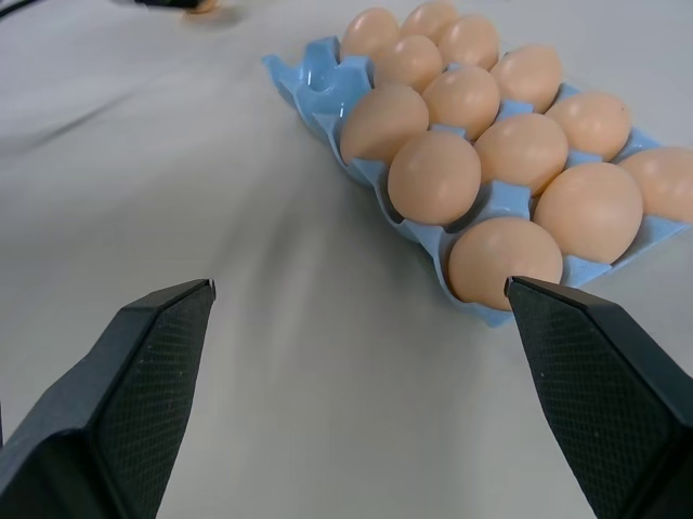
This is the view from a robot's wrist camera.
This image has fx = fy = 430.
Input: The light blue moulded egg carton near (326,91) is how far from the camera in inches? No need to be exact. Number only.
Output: 11
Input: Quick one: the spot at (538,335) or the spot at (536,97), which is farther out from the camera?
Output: spot at (536,97)
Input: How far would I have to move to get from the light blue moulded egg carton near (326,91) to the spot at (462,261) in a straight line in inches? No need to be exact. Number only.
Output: 6
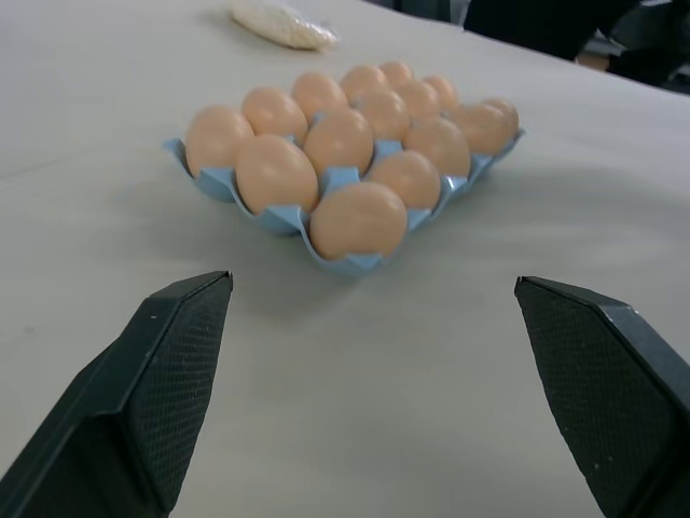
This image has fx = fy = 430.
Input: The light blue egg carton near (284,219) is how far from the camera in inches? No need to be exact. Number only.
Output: 8
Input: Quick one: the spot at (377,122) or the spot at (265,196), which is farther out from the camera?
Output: spot at (377,122)
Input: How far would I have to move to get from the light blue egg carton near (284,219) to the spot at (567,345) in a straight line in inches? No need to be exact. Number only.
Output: 5
